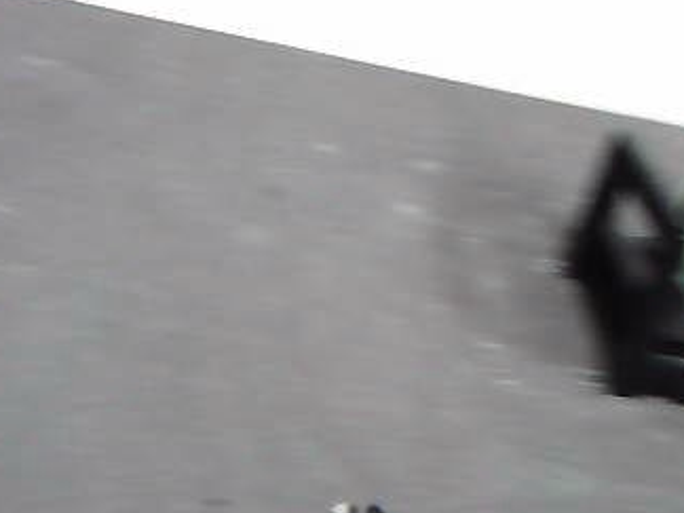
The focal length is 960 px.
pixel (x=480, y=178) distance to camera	601mm
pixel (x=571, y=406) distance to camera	392mm
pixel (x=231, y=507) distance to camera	300mm
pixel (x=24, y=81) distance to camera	585mm
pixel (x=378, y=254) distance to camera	481mm
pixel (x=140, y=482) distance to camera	302mm
